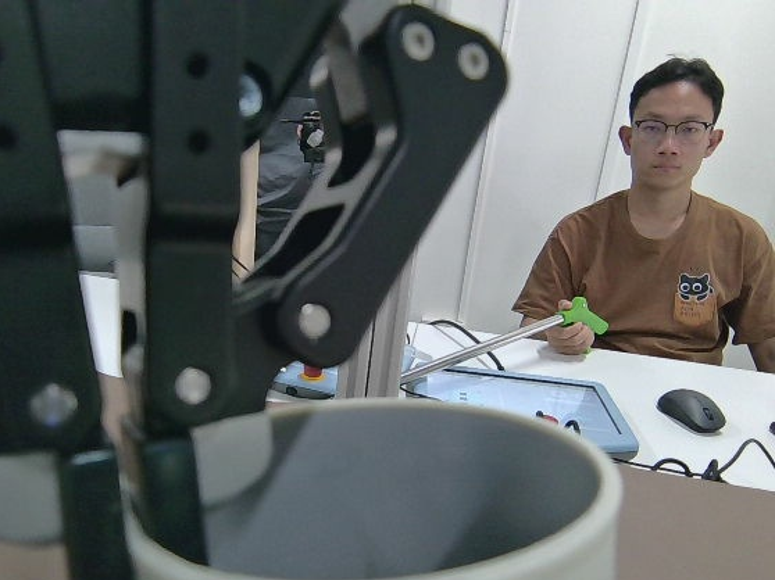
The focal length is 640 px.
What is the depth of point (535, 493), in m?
0.14
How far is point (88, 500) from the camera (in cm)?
9.3
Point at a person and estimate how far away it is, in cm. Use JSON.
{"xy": [665, 262], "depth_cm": 142.5}
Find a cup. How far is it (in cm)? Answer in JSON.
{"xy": [386, 557], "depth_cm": 15.4}
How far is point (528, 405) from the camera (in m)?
0.93
